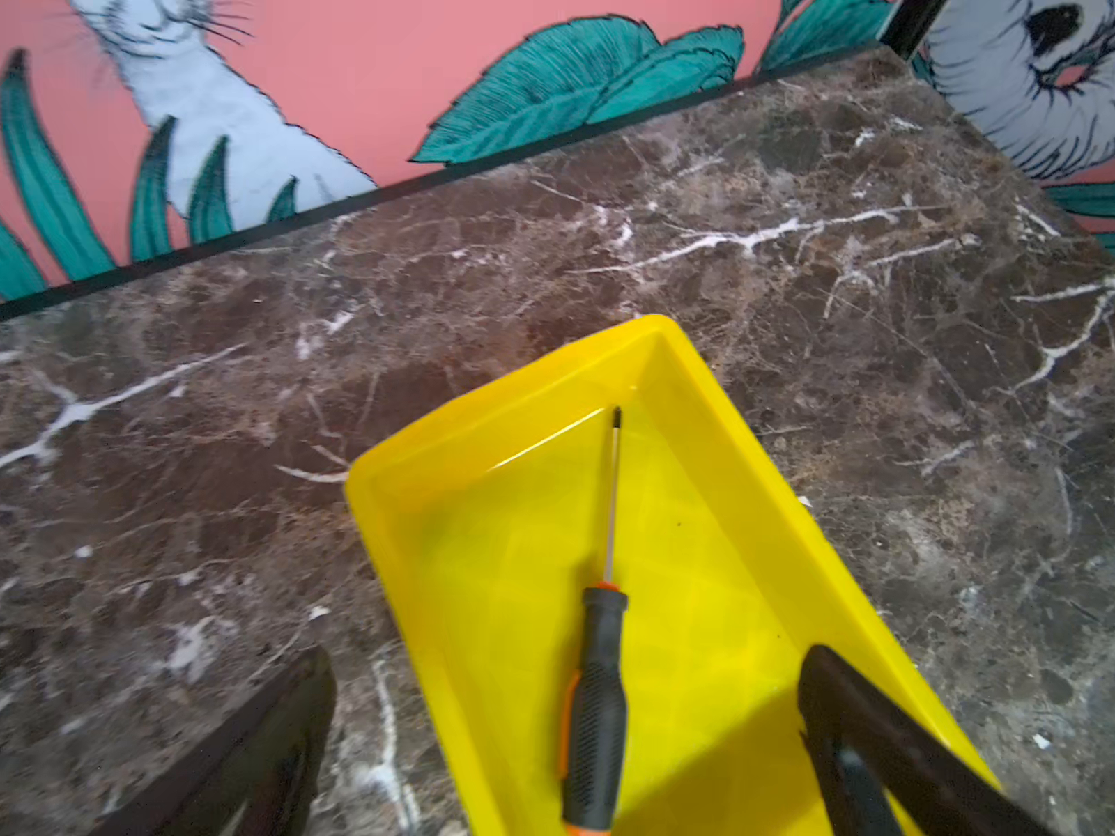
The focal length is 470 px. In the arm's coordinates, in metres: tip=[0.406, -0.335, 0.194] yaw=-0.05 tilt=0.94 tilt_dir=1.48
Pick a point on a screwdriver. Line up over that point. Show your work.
Screwdriver: pixel (597, 723)
Where the gripper would land: (546, 669)
Offset right in the picture ≈ 0.023 m
Offset up in the picture ≈ -0.021 m
Picture right, in the arm's axes = (cos(yaw), sin(yaw)) = (cos(-0.05), sin(-0.05)) = (0.999, -0.050)
Picture up, in the arm's axes = (-sin(yaw), cos(yaw)) = (0.050, 0.999)
Move = offset right · picture right + offset up · picture up = 0.023 · (0.999, -0.050) + (-0.021) · (0.050, 0.999) = (0.022, -0.022) m
New position = tip + move = (0.406, -0.335) + (0.022, -0.022) = (0.428, -0.357) m
Distance to move = √(0.022² + (-0.022)²) = 0.031 m
Lined up to begin with (within 0.02 m)? 0.031 ≥ 0.02, so no
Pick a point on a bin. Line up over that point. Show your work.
Bin: pixel (510, 391)
Where the gripper would land: (546, 669)
Offset right in the picture ≈ -0.021 m
Offset up in the picture ≈ 0.116 m
Picture right, in the arm's axes = (cos(yaw), sin(yaw)) = (cos(-0.05), sin(-0.05)) = (0.999, -0.050)
Picture up, in the arm's axes = (-sin(yaw), cos(yaw)) = (0.050, 0.999)
Move = offset right · picture right + offset up · picture up = -0.021 · (0.999, -0.050) + 0.116 · (0.050, 0.999) = (-0.015, 0.117) m
New position = tip + move = (0.406, -0.335) + (-0.015, 0.117) = (0.391, -0.218) m
Distance to move = √((-0.015)² + 0.117²) = 0.118 m
Lined up to begin with (within 0.02 m)? 0.118 ≥ 0.02, so no
